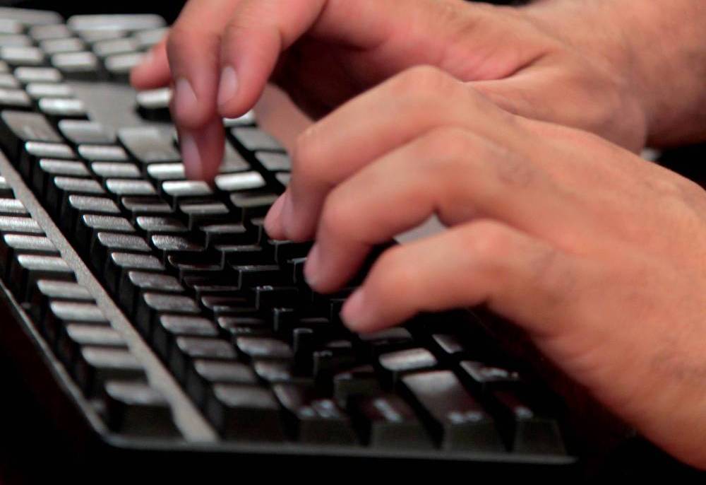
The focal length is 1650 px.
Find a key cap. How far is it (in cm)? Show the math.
Position in the image: (452, 412)
Endpoints: (410, 374), (496, 451)
Size in pixels = sqrt((496 - 410)^2 + (451 - 374)^2) = 115 px
Physical size ≈ 3.0 cm
Depth = focal length * physical size / size in pixels = 1650 * 3.0 / 115 = 43.0 cm
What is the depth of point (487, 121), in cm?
46.8
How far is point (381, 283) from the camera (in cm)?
43.2
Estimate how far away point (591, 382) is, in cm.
46.8
